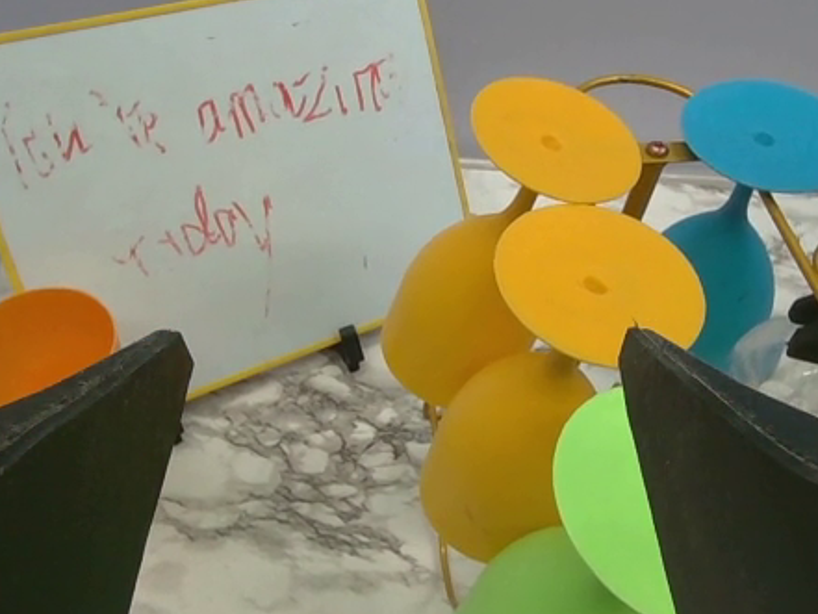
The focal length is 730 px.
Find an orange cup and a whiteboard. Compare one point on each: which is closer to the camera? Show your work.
Orange cup: pixel (38, 336), depth ~ 44.3 cm
Whiteboard: pixel (229, 166), depth ~ 54.0 cm
Compare the depths: 44.3 < 54.0
Closer to the camera: orange cup
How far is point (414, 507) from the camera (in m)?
0.536
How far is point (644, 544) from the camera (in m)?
0.193
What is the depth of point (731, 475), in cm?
9.6
